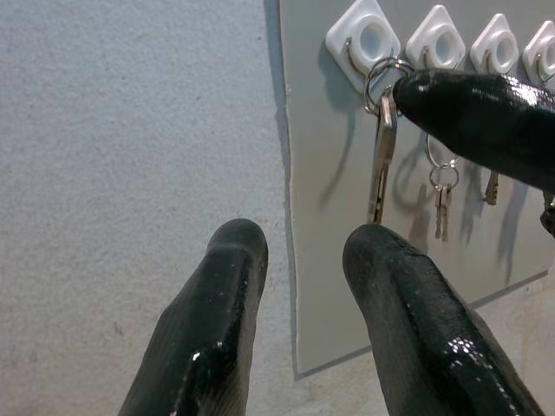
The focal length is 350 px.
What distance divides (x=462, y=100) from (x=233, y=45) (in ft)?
0.35

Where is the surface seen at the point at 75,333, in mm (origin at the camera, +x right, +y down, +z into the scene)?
(-95, 58, 161)

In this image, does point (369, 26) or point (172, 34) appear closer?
point (172, 34)

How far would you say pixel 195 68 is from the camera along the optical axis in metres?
0.17

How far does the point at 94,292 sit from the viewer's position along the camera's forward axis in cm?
16.2

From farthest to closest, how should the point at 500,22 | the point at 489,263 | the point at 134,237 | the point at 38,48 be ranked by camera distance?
1. the point at 489,263
2. the point at 500,22
3. the point at 134,237
4. the point at 38,48

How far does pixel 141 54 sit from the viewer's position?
0.15 meters

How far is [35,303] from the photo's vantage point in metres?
0.15

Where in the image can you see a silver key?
[381,159]

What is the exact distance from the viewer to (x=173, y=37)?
16.0 centimetres

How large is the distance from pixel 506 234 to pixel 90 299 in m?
0.31

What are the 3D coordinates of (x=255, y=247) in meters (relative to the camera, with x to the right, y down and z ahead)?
(-0.006, 0.010, 0.087)

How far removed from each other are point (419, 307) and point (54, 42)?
0.532 feet

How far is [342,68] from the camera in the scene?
19.7 centimetres

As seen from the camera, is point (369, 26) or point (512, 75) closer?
point (369, 26)

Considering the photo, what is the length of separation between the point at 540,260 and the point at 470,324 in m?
0.36

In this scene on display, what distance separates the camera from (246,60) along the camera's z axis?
176 millimetres

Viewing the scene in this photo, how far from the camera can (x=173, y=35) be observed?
159 mm
